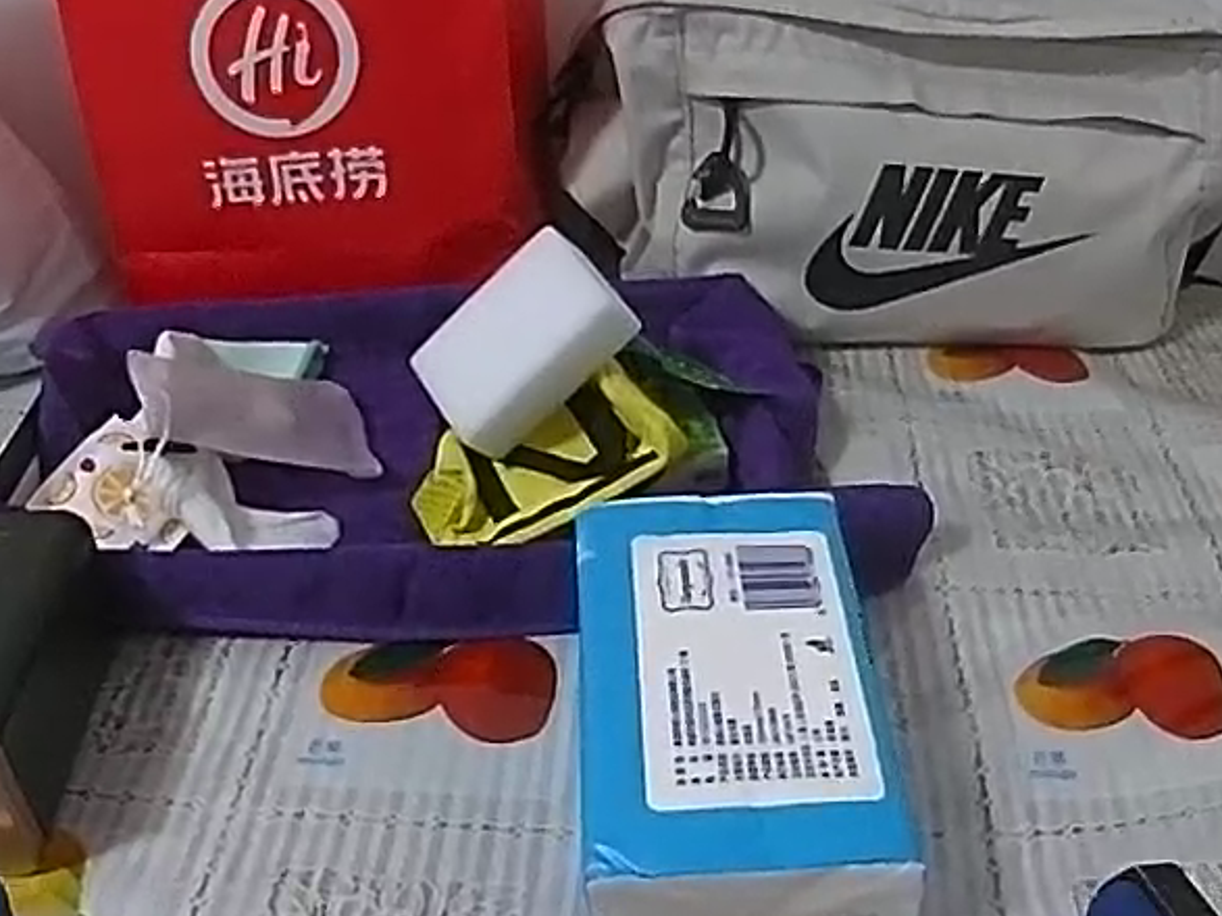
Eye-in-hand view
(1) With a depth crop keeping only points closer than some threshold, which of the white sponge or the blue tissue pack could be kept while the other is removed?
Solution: the blue tissue pack
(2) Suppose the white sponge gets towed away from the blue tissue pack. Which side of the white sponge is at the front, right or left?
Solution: left
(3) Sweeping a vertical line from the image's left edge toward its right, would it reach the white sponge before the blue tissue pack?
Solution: yes
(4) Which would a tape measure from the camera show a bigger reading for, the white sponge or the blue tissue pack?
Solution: the white sponge
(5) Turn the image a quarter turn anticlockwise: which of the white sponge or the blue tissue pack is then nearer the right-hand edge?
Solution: the blue tissue pack
